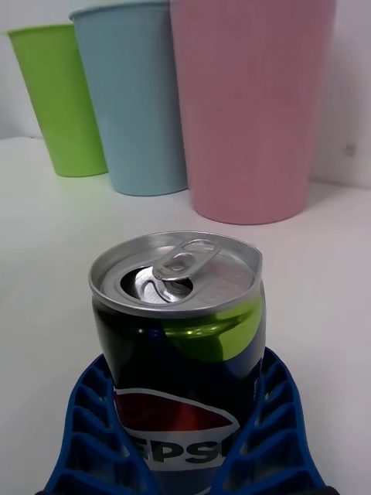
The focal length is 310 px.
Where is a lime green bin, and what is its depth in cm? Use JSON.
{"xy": [58, 97], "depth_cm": 47.2}
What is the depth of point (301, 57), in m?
0.259
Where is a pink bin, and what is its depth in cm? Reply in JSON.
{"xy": [252, 108], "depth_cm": 27.8}
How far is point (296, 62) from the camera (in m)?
0.260
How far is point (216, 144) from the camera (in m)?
0.308
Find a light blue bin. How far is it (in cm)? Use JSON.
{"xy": [131, 97], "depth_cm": 37.0}
